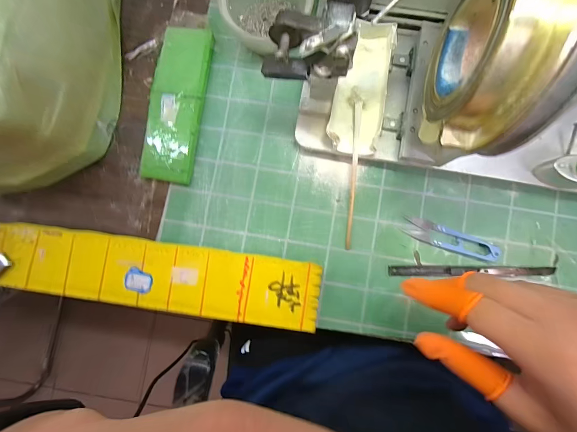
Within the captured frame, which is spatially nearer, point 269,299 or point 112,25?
point 269,299

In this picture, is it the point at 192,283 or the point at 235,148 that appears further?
the point at 235,148

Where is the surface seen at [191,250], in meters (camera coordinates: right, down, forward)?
(-0.102, 0.036, 0.292)

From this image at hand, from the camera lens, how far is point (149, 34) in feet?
1.112

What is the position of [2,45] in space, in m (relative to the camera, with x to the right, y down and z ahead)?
(-0.221, -0.132, 0.215)

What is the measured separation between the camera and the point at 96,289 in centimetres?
29.1

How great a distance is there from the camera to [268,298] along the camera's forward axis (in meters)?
0.285

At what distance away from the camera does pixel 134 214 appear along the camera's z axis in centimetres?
32.1

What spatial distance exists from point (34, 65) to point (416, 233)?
1.302 feet

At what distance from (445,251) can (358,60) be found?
229 millimetres

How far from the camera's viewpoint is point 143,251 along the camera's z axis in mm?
294

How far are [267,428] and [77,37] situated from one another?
370 millimetres

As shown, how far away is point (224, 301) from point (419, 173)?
0.257 m

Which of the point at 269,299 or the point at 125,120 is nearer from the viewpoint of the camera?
the point at 269,299

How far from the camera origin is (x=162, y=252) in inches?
11.44

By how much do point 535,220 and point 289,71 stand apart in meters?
0.311

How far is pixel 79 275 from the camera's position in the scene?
0.958ft

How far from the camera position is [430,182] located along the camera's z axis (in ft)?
1.038

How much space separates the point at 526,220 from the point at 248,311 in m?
0.320

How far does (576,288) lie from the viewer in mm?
301

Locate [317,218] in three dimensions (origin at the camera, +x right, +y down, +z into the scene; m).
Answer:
(0.033, 0.003, 0.317)
